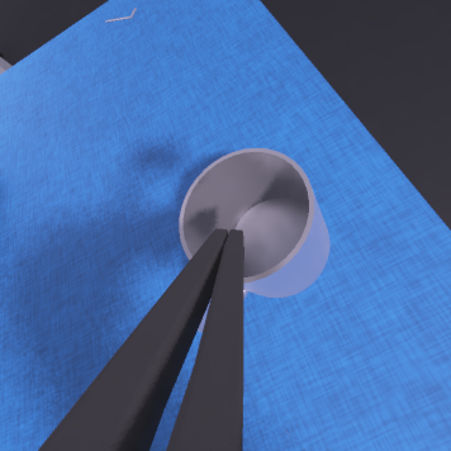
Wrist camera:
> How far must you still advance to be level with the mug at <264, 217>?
10.9 centimeters
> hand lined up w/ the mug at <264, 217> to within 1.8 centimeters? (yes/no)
no
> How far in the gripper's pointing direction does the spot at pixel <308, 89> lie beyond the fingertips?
19.4 centimeters
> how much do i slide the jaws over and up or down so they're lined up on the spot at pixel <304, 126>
right: 5.4 centimeters, up: 5.2 centimeters
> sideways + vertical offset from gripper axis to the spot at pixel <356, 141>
right: 9.9 centimeters, up: 4.0 centimeters
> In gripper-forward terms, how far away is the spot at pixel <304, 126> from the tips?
16.5 centimeters
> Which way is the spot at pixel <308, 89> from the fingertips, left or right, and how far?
right: 5.9 centimeters
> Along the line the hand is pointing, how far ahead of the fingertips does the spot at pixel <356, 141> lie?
13.7 centimeters
